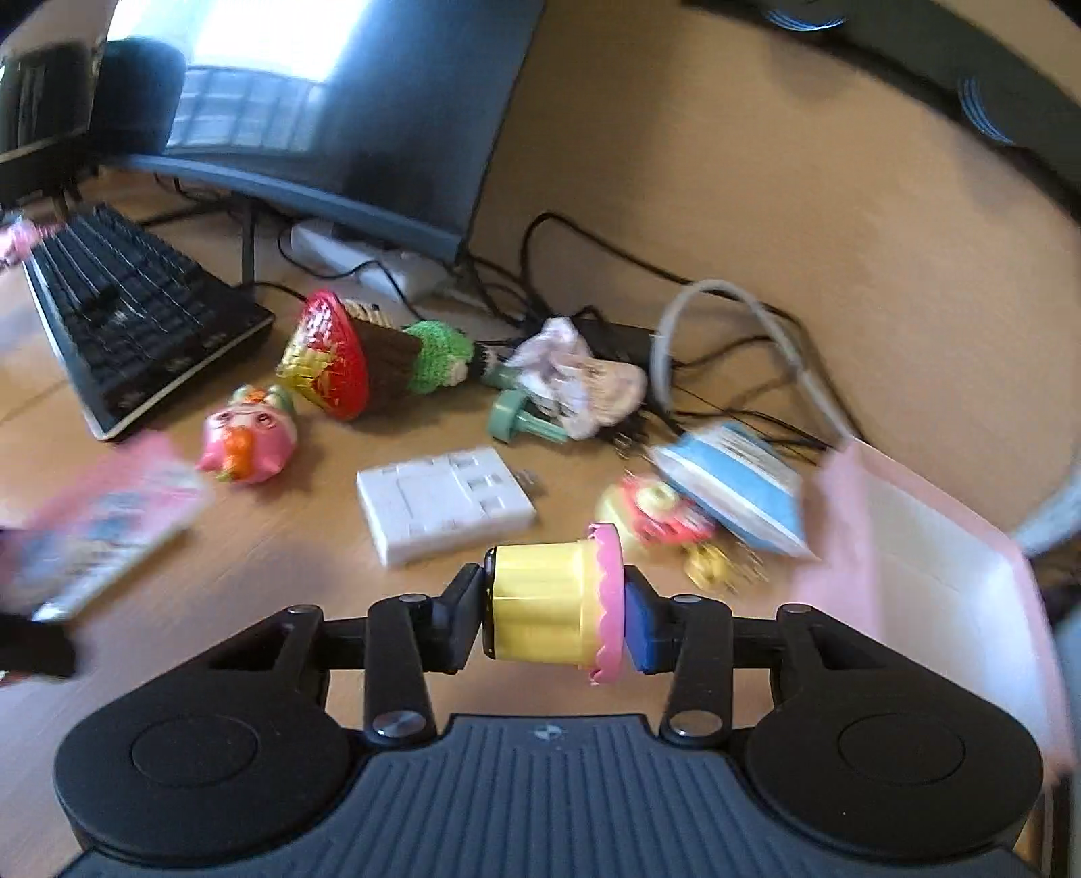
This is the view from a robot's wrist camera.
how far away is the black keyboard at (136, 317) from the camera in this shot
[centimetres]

Depth: 22.6 centimetres.

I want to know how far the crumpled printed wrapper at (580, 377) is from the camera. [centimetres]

About 28.8 centimetres.

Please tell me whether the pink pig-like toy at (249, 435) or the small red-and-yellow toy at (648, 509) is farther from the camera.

The more distant is the small red-and-yellow toy.

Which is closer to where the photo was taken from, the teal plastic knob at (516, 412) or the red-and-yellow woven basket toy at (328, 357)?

The red-and-yellow woven basket toy, I think.

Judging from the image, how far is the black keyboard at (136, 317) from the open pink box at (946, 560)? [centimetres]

Roughly 58.8 centimetres.

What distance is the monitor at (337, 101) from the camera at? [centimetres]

Somewhere near 27.1 centimetres.

